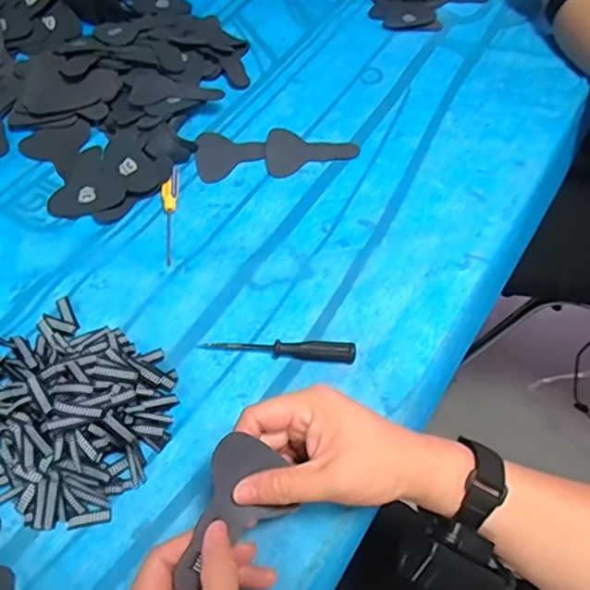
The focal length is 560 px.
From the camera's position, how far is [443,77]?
0.680m

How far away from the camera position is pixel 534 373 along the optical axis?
123.4cm

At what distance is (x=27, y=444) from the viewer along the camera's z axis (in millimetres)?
415

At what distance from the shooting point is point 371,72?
68.7cm

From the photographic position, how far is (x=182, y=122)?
62.7cm

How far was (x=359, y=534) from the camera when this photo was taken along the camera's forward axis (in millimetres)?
409

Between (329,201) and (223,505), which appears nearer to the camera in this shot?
(223,505)

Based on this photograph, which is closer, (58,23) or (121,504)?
(121,504)

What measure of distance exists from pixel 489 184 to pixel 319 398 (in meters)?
0.329

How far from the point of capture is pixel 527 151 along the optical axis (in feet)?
1.958

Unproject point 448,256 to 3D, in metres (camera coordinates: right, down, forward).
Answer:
(0.145, -0.036, 0.532)

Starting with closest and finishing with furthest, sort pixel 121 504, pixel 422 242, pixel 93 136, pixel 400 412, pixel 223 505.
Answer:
pixel 223 505
pixel 121 504
pixel 400 412
pixel 422 242
pixel 93 136

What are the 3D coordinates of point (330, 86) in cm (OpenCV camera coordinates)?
(4.3, -25.3, 68.0)

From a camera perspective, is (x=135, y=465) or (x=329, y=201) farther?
(x=329, y=201)

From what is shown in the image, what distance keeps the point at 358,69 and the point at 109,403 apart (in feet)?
1.616

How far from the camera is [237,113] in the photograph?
2.158 feet

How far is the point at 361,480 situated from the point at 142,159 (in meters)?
0.400

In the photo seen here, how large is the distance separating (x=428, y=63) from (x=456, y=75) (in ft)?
0.124

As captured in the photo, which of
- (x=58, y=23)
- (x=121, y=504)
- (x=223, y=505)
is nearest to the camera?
(x=223, y=505)

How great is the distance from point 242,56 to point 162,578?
1.966ft

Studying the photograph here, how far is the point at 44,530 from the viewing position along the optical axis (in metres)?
0.405

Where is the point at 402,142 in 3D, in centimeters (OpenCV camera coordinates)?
(12.0, -16.9, 62.3)

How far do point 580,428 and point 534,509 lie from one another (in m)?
0.921
